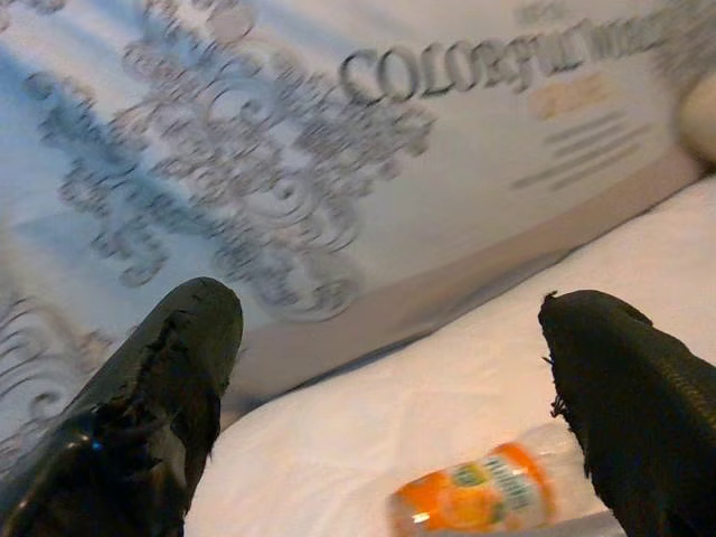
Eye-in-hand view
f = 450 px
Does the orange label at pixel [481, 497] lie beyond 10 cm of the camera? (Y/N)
Y
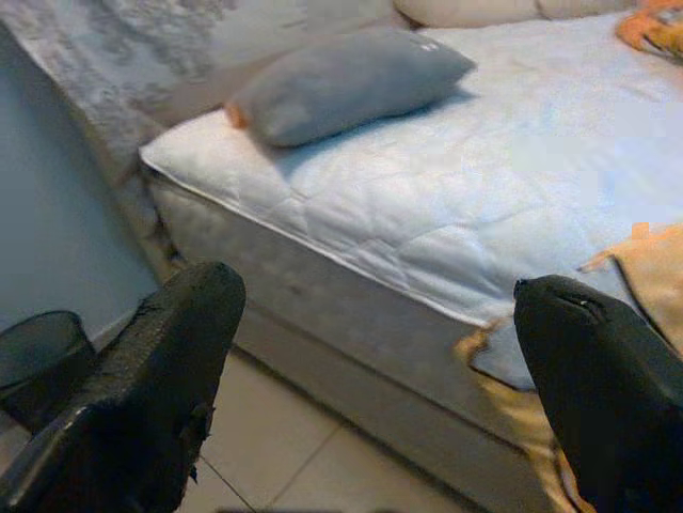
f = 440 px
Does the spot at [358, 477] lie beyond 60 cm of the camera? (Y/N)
Y
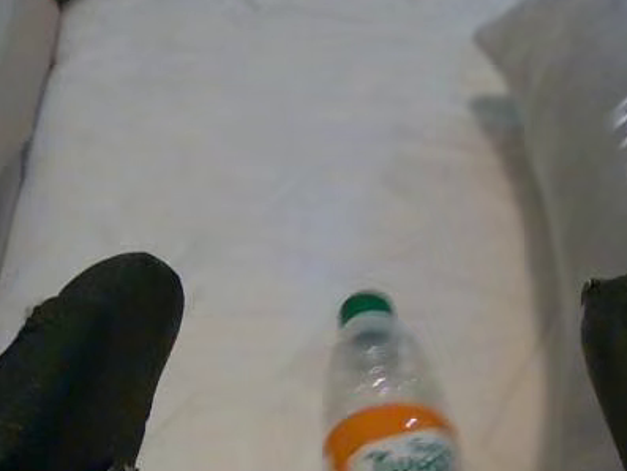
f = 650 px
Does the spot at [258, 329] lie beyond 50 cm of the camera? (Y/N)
N
